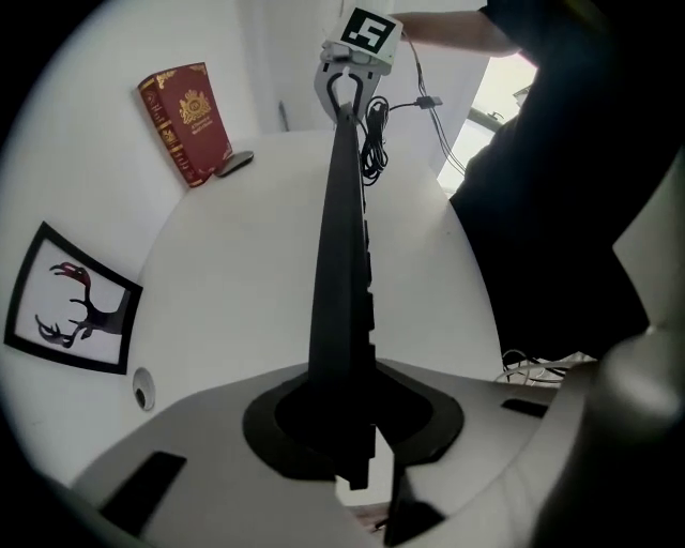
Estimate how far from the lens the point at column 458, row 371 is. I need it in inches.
6.0
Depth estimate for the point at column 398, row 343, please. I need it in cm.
16.7
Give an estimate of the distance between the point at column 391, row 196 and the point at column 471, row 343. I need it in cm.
26.6
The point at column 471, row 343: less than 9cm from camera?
no
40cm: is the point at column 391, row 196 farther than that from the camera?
no
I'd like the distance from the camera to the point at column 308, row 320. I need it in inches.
6.7
